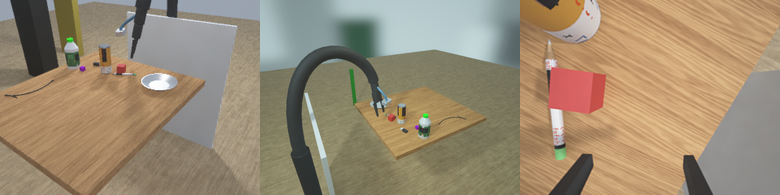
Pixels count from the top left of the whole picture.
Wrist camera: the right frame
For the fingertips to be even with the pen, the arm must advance 6 cm.
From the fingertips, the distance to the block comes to 8 cm.
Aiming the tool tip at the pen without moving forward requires 9 cm to the left and 1 cm up.
